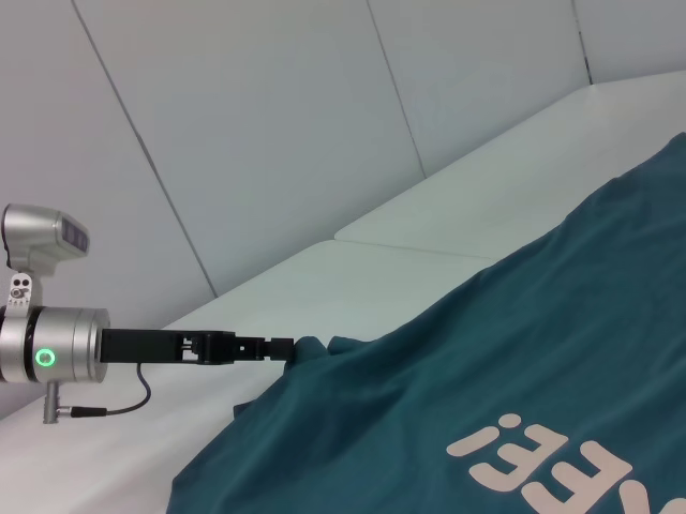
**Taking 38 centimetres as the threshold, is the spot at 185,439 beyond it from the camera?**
yes

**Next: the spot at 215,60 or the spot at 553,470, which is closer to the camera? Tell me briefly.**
Going with the spot at 553,470.

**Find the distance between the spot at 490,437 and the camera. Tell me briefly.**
Roughly 39.3 centimetres from the viewpoint.

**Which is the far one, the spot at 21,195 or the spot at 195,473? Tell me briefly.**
The spot at 21,195 is farther.

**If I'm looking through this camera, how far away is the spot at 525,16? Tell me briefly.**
It's about 110.7 centimetres away.

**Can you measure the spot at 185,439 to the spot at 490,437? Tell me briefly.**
Estimated: 27.1 centimetres.

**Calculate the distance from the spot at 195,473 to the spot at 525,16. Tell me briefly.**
About 94.5 centimetres, straight-line.

